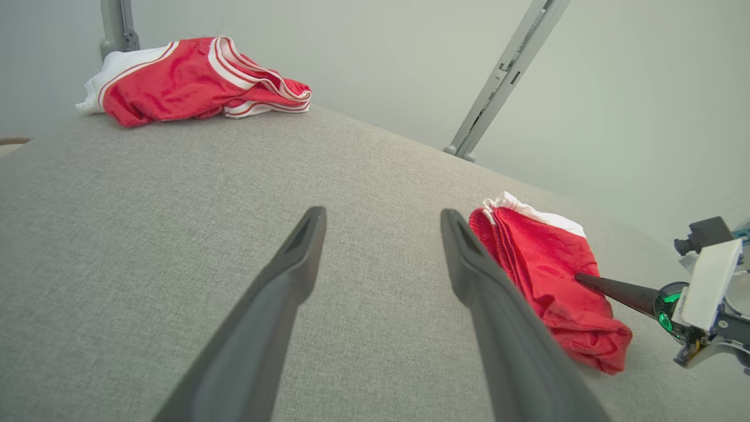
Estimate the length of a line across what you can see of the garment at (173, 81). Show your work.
Real size ≈ 23.3 cm
Edges: (86, 88), (277, 73)
Size in the image = sqrt((277 - 86)^2 + (88 - 73)^2) = 192 px
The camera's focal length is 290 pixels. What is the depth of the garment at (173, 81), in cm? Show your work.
Depth = focal length * real size / size in the image = 290 * 23.3 / 192 = 35.2 cm
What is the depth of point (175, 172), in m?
0.288
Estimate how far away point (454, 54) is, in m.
0.737
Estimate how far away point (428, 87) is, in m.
0.796
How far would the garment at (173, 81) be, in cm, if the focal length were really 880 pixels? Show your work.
Depth = focal length * real size / size in the image = 880 * 23.3 / 192 = 106.8 cm
